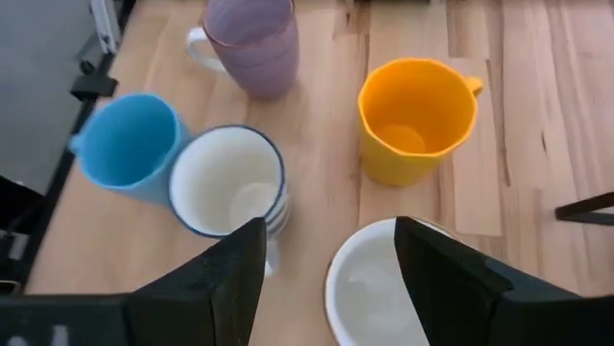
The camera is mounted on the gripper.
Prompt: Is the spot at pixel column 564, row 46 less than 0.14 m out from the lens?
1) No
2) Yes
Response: 1

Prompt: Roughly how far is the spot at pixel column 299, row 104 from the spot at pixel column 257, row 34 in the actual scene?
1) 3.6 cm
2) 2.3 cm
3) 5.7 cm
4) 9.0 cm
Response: 4

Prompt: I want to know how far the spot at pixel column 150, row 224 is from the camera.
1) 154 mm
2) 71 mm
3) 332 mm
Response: 3

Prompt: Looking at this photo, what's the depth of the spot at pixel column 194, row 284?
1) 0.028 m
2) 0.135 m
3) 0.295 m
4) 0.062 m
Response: 4

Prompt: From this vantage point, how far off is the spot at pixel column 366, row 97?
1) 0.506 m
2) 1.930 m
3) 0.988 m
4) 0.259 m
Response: 4

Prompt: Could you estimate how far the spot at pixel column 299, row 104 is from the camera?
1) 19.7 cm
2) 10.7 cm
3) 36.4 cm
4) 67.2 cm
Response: 3

